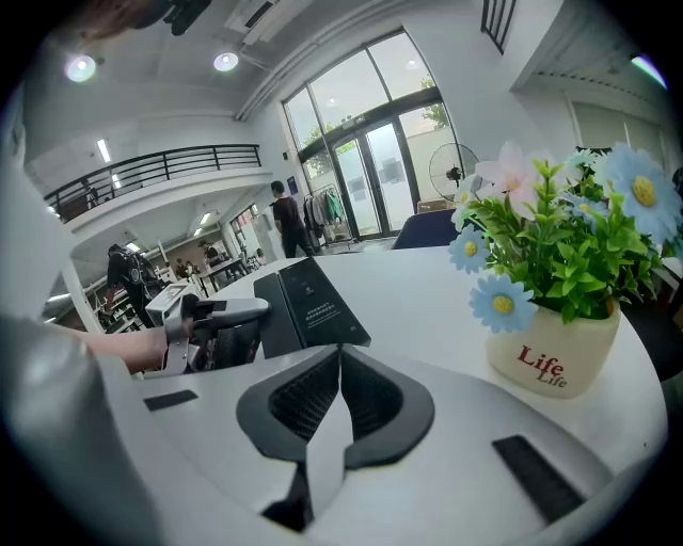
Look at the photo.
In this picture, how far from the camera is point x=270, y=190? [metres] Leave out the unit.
4.41
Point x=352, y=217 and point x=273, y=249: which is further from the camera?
point x=273, y=249
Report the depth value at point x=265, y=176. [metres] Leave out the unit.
4.09
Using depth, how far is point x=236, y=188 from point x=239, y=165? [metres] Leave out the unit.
0.76
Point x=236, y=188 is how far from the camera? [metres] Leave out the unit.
3.59
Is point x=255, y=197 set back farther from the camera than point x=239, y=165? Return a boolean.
True
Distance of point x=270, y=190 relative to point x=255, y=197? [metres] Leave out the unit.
0.98
